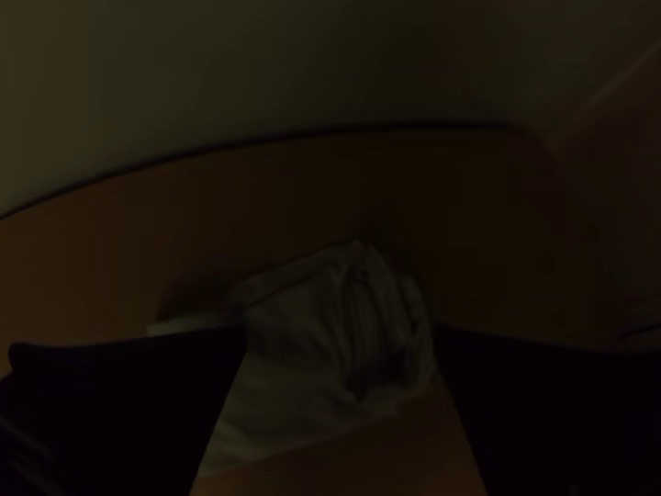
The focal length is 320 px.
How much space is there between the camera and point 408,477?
0.320 m

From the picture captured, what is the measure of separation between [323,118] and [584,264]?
63.3 cm

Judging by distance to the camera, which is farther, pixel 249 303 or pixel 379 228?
pixel 379 228

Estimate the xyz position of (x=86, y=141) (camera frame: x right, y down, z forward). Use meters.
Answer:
(-0.311, -0.136, 0.299)

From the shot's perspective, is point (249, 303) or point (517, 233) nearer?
point (249, 303)

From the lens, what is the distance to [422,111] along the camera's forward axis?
1.739 ft

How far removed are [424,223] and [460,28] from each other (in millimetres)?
303

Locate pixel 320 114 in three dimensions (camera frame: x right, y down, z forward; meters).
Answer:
(-0.016, -0.204, 0.456)

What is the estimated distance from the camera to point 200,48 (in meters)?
0.264

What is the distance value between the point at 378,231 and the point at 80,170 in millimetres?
439

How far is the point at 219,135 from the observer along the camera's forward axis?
41.4 cm

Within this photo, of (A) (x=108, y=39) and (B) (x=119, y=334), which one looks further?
(B) (x=119, y=334)

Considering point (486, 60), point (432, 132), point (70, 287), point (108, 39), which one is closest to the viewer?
point (108, 39)

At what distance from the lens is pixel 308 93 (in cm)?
40.1

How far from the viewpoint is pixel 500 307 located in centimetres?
44.1

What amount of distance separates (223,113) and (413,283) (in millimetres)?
341

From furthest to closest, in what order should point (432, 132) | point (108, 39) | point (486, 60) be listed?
1. point (432, 132)
2. point (486, 60)
3. point (108, 39)

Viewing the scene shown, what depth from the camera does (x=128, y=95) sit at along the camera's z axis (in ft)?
0.896

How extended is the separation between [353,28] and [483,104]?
0.385m

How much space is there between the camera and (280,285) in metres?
0.363

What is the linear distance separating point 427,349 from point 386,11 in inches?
16.80

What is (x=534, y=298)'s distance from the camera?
0.467 metres

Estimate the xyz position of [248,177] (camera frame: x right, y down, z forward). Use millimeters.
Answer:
(-112, -95, 415)
